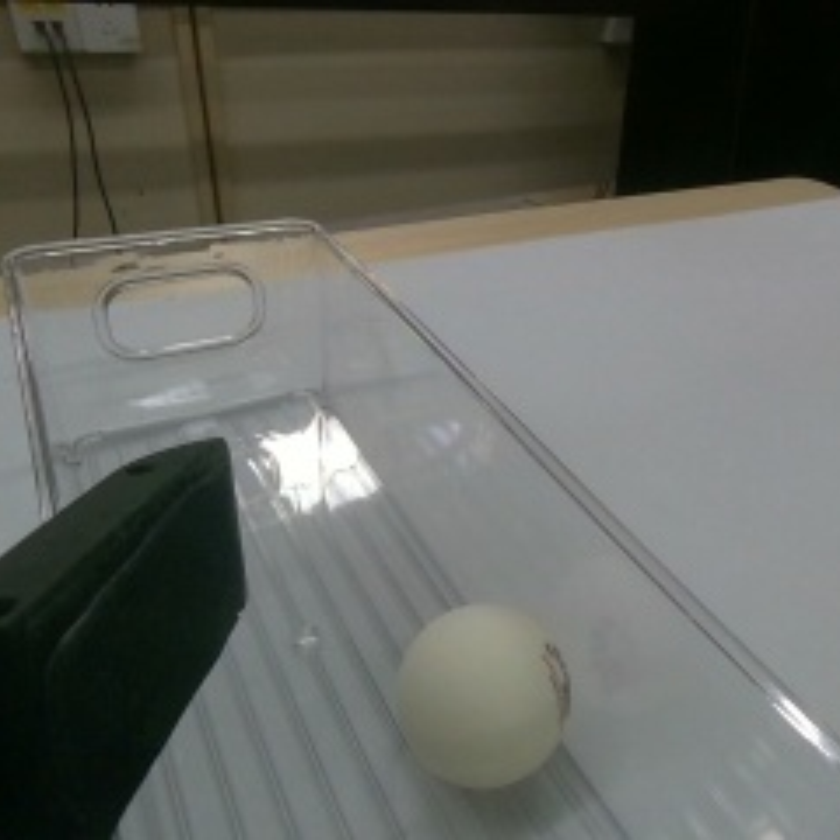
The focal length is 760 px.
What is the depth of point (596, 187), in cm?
196.0
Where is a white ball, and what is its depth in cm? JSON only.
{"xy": [484, 684], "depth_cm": 16.5}
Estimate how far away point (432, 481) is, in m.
0.24
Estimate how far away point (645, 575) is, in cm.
14.9
